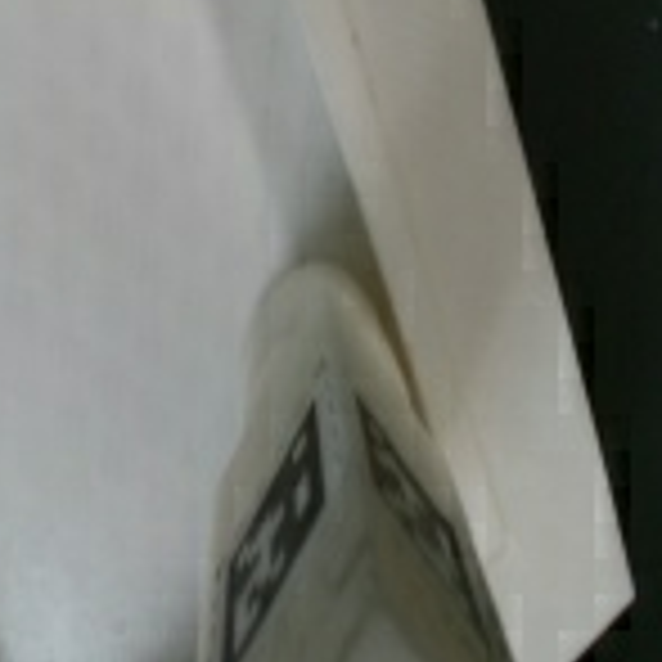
[request] Depth of pixel (x=416, y=533) from the viewer?
[reply] 8.9 centimeters.
[request] Depth of pixel (x=533, y=119) from the viewer?
[reply] 15.6 centimeters.
[request] Depth of pixel (x=493, y=191) from the viewer?
[reply] 12.9 centimeters.
[request] Depth of pixel (x=349, y=610) from the viewer?
[reply] 6.8 centimeters.
[request] Depth of pixel (x=542, y=493) from the viewer?
[reply] 13.9 centimeters.
[request] Depth of pixel (x=394, y=457) from the viewer?
[reply] 10.2 centimeters.
